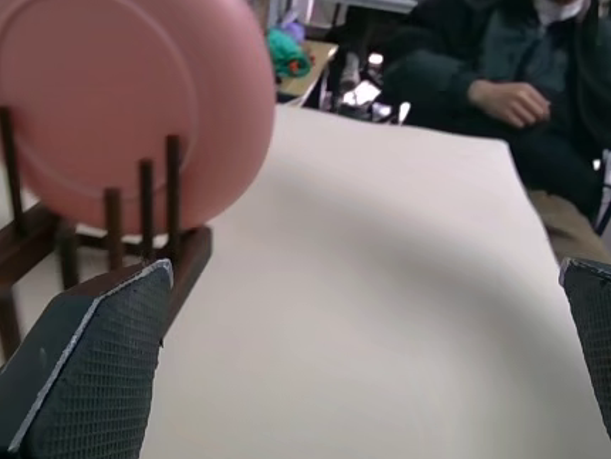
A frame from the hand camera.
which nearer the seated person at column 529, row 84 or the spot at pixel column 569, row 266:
the spot at pixel column 569, row 266
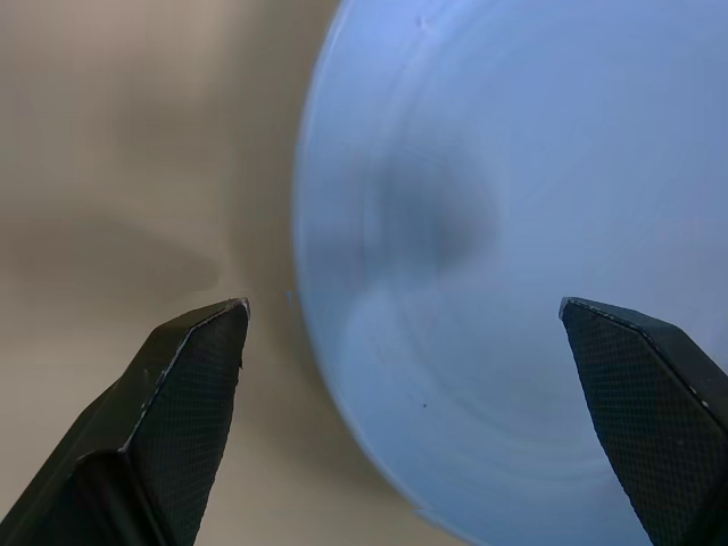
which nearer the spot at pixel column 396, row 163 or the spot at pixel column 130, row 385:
the spot at pixel column 130, row 385
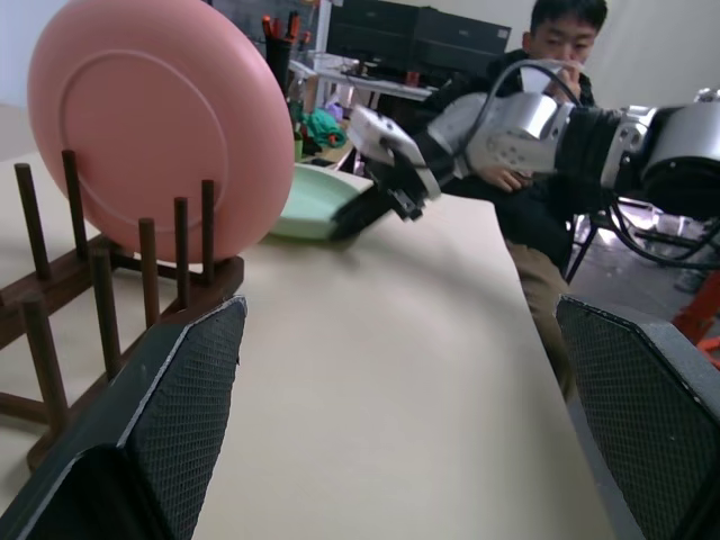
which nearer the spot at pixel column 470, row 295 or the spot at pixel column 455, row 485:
the spot at pixel column 455, row 485
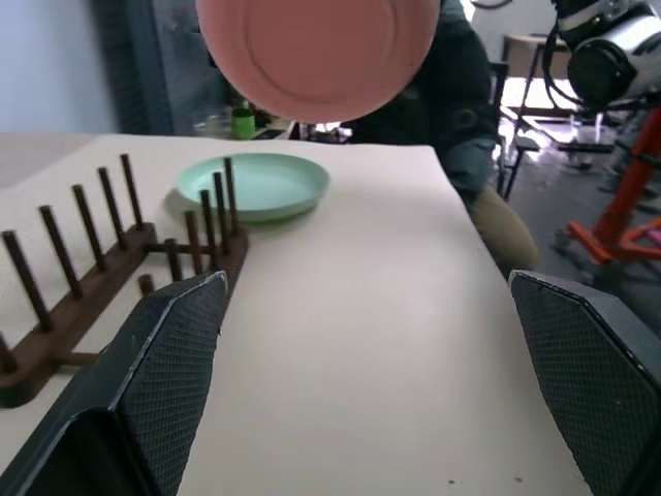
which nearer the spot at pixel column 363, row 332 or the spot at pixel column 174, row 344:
the spot at pixel column 174, row 344
